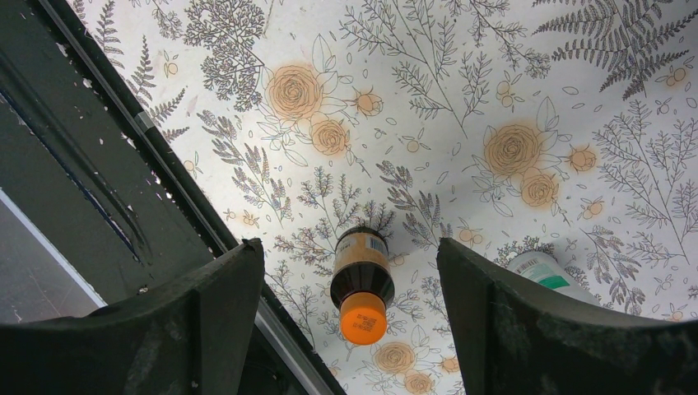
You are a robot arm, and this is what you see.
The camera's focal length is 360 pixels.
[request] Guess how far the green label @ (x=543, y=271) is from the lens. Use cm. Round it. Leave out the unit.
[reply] 27
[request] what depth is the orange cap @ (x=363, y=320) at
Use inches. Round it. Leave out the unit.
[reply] 8
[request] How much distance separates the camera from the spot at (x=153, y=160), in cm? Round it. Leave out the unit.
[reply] 28
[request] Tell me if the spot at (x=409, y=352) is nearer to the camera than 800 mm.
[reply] yes
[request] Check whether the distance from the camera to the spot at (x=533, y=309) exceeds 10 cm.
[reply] no
